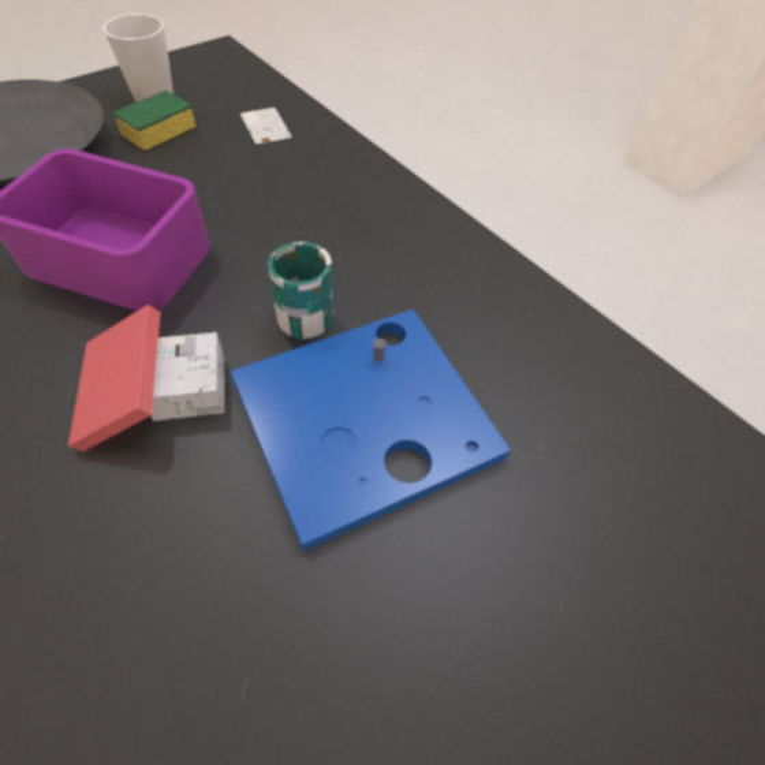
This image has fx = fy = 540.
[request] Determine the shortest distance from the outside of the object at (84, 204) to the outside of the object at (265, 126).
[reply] 20.9 centimetres
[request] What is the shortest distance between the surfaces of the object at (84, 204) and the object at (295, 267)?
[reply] 12.0 centimetres
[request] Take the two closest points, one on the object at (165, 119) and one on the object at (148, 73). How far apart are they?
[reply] 2.0 centimetres
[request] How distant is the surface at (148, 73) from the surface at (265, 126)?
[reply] 17.8 centimetres
